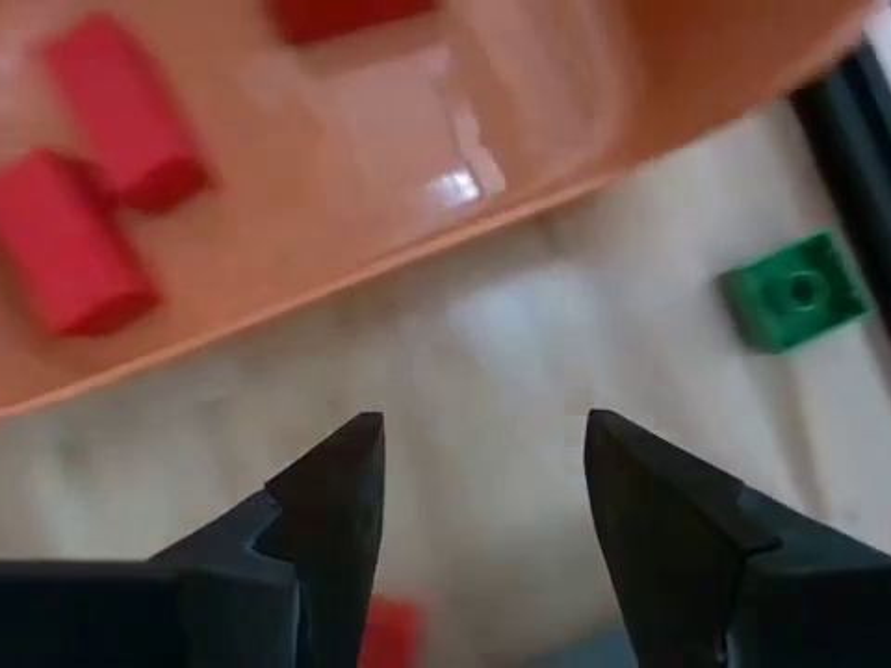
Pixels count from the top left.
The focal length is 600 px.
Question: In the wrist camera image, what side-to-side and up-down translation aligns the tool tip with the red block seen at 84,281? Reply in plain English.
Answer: To aim the arm at the red block seen at 84,281, jog it 12.4 centimetres left and 0.4 centimetres up.

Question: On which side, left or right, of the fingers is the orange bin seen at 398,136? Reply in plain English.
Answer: With the gripper as reference, the orange bin sits to the left.

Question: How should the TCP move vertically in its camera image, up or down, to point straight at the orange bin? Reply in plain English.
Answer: For pointing at the orange bin, the required shift in the wrist image is up.

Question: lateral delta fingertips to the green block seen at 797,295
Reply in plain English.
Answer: The lateral shift required before the jaws line up with the green block seen at 797,295 is 11.8 centimetres right.

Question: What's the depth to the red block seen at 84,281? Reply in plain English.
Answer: The red block seen at 84,281 appears at a camera distance of 19.9 centimetres.

